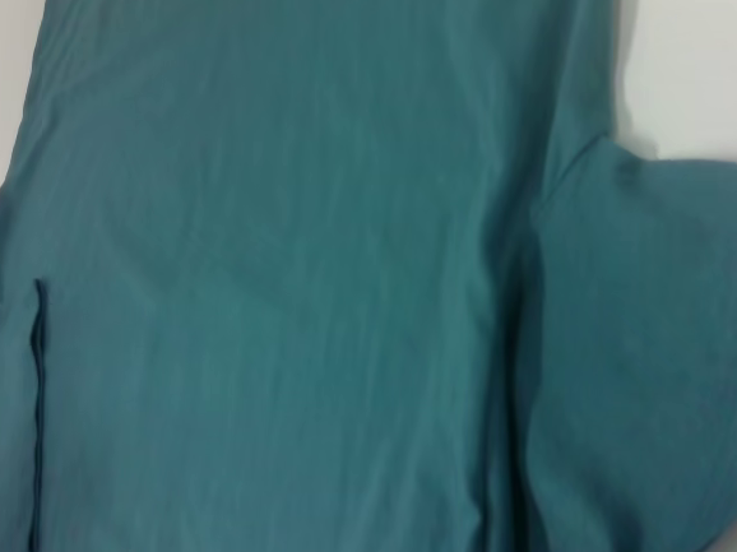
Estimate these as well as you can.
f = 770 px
The shirt at (278,297) is at a depth of 35.2 cm.
Out of the spot at (80,383) and the spot at (304,550), closest to the camera is the spot at (304,550).
Of the two, the spot at (100,46) and the spot at (443,26), the one nearest the camera is the spot at (443,26).
Of the spot at (182,45) and the spot at (157,281), the one with the larger depth is the spot at (182,45).
